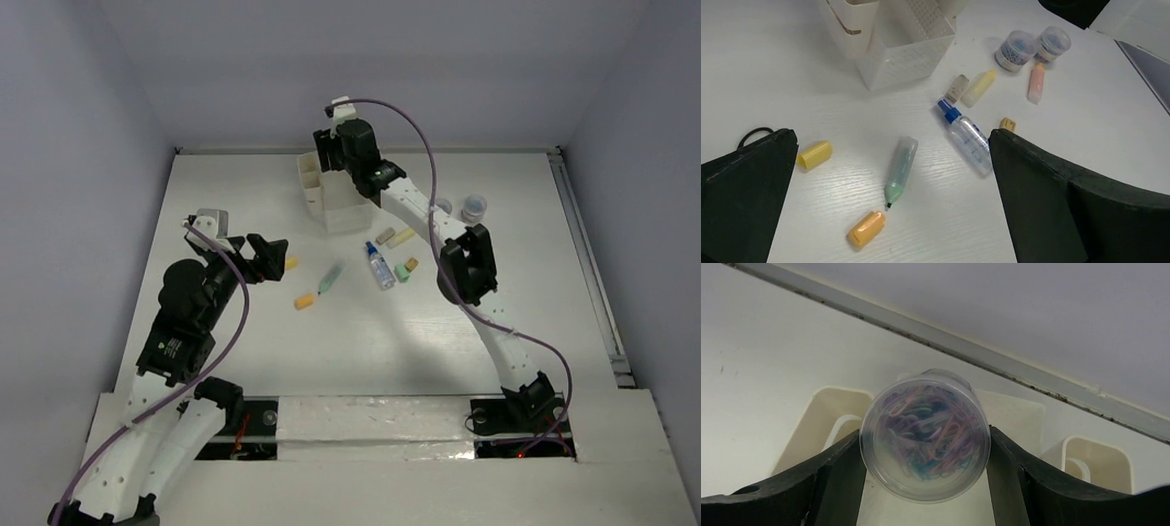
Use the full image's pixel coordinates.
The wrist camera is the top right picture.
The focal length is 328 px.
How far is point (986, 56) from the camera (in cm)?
61.6
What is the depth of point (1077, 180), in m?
0.084
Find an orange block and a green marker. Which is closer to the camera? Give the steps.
Orange block: pixel (866, 229), depth ~ 37.4 cm
Green marker: pixel (900, 168), depth ~ 43.4 cm
Compare the depths: 37.4 < 43.4
Closer: orange block
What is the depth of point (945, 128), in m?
0.501
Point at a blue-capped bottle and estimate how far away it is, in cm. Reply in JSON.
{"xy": [967, 134], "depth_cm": 48.2}
